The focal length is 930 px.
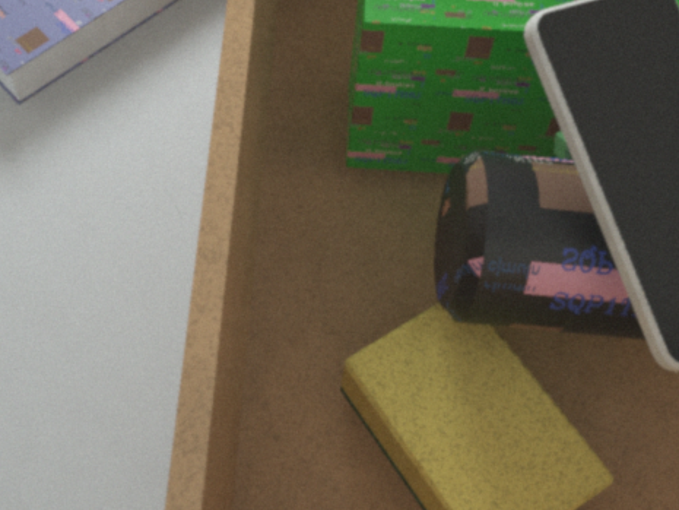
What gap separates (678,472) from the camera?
458 mm

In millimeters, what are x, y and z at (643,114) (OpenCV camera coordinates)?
(121, -56, 383)

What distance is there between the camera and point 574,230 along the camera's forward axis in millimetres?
389

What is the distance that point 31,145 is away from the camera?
1.708 feet

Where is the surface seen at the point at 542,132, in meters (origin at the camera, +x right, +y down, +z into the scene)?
(0.104, -0.063, 0.487)

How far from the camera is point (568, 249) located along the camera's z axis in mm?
388

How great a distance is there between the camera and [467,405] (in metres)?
0.426

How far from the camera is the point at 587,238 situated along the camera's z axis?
389mm

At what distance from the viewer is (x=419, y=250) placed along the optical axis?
1.650 feet

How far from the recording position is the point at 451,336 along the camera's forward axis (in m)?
0.441

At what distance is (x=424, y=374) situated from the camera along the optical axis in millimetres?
432

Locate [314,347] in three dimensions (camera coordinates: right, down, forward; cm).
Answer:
(-1.3, 4.7, 47.4)
